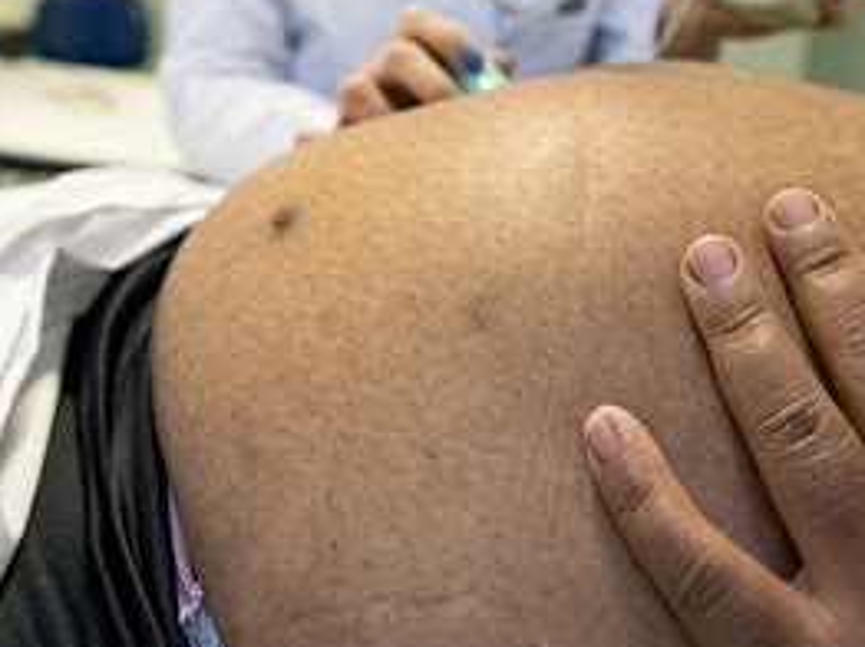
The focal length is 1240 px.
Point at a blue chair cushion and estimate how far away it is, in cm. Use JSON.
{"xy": [94, 24], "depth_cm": 230.4}
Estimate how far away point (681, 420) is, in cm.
52.8
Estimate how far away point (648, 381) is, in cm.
53.3
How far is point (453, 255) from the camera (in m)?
0.56
